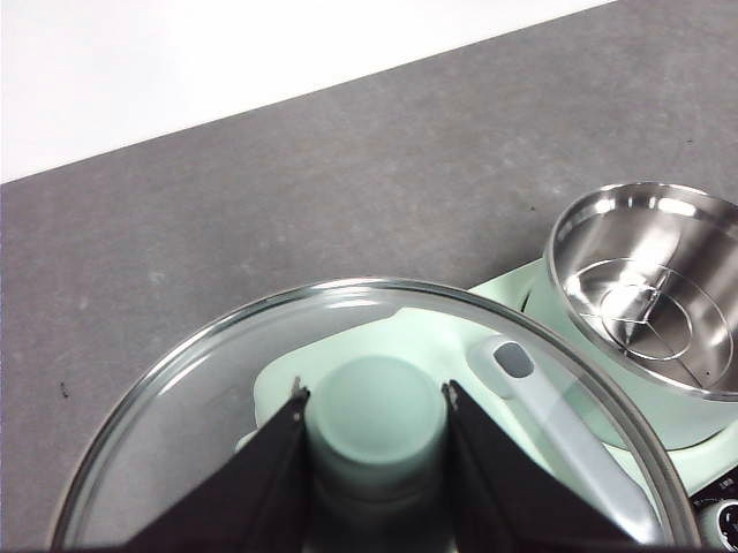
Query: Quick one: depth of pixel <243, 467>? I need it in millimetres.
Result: about 98 mm
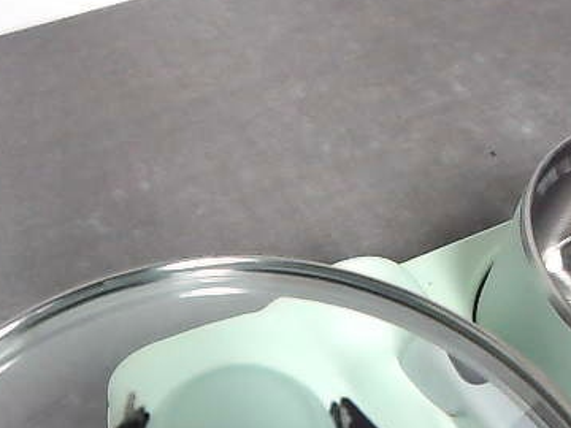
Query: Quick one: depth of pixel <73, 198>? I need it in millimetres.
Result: about 499 mm
